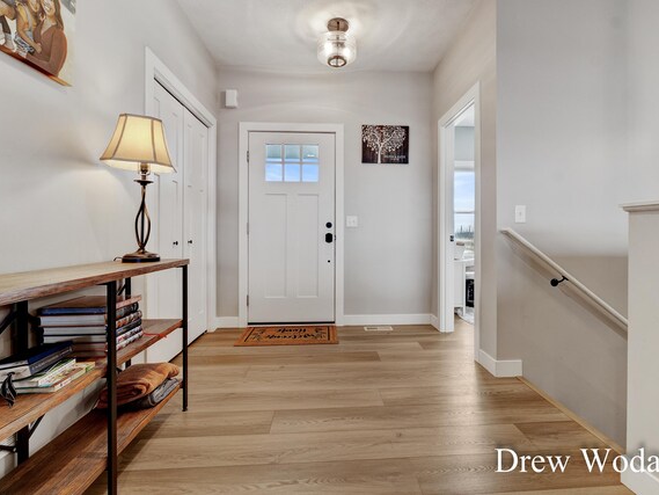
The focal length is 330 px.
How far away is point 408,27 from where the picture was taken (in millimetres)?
2609

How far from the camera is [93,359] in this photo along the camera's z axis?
1.18 m

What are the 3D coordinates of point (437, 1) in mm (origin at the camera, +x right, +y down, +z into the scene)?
(780, -1766, 2325)

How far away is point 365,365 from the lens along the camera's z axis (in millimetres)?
2343

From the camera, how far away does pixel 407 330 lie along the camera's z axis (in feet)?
10.3

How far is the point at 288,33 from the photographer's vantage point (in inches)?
108

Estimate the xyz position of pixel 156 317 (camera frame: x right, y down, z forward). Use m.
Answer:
(-1.10, 0.44, 2.16)

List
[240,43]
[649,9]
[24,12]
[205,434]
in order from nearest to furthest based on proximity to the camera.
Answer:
[24,12]
[205,434]
[649,9]
[240,43]

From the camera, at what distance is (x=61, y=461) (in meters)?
1.14

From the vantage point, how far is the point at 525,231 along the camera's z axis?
2100mm

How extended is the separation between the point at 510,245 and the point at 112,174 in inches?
91.2

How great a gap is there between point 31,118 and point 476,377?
2.59m

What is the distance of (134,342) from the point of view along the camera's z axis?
1439 mm

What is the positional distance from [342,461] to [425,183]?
2697 mm

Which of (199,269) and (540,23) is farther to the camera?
(199,269)

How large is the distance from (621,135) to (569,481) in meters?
2.18

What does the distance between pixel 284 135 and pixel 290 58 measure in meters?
0.69

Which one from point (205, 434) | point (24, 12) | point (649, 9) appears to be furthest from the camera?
point (649, 9)

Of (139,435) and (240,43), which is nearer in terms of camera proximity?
(139,435)

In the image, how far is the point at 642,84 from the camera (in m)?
2.08

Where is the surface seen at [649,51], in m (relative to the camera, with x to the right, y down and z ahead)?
(2.12, -1.29, 2.07)

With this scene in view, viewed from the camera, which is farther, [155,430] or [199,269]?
[199,269]

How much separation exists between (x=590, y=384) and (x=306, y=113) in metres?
3.25
